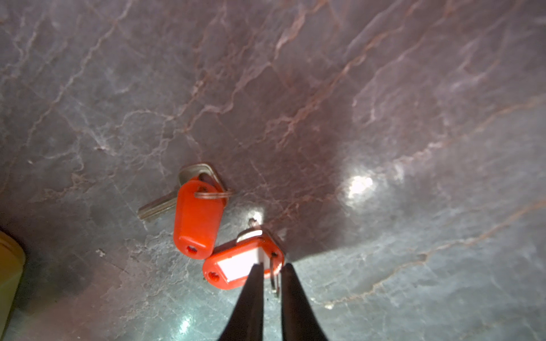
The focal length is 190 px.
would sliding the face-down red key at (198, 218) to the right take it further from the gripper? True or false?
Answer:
False
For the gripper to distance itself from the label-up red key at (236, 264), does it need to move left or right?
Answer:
Right
